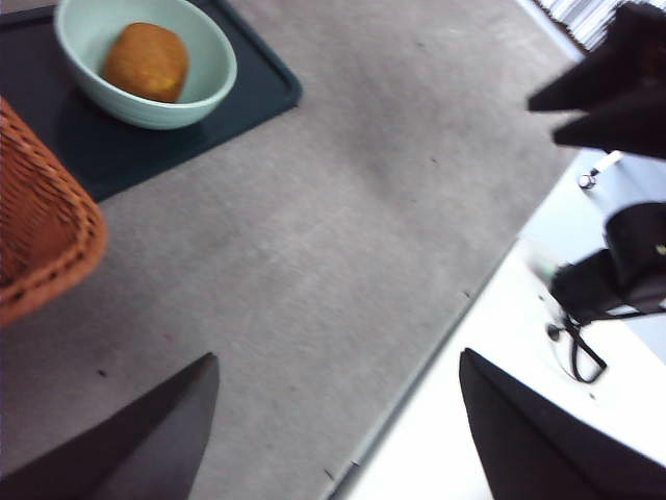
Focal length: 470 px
How much farther away does the spot at pixel [528, 370] sit than the brown fruit near [146, 63]? [centimeters] Answer in JSON.
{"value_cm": 10.3}

The spot at pixel [505, 253] vs the teal bowl near [213, 94]: is the first one farther from the camera? Answer in JSON.
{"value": true}

Quick one: depth of the spot at pixel [356, 429]? [centimeters] Answer in JSON.
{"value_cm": 34.3}

Depth ordering question: the spot at pixel [368, 355] in front of the spot at pixel [526, 403] relative to the camera? Answer in JSON.
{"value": false}

how far away is the spot at pixel [142, 388] from the camera in this shot
[centimeters] Answer in JSON.
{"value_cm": 29.0}

Compute the depth of the spot at pixel [212, 381] in camera coordinates. [centimeters] Answer in JSON.
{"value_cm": 11.7}

